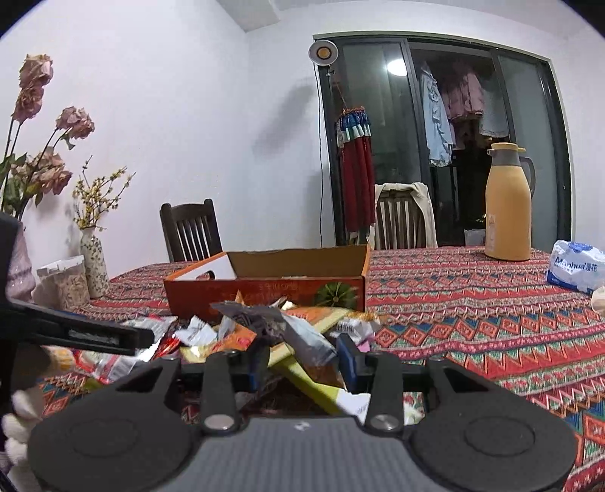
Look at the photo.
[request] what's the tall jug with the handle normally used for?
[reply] Keeping drinks hot or cold
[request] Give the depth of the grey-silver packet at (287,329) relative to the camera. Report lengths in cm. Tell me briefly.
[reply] About 12 cm from the camera.
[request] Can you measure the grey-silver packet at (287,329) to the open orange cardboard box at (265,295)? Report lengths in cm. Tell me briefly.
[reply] About 27 cm, straight-line.
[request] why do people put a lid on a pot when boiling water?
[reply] It traps heat so the water boils faster.
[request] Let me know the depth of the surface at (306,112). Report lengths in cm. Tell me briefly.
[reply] Roughly 191 cm.
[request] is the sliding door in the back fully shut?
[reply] No, there's an open gap in it.
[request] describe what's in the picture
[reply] A black gripper is in front of a pile of packaged snacks and an open box on a patterned tablecloth, with vases of flowers, a jug, chairs and hanging clothes around it.
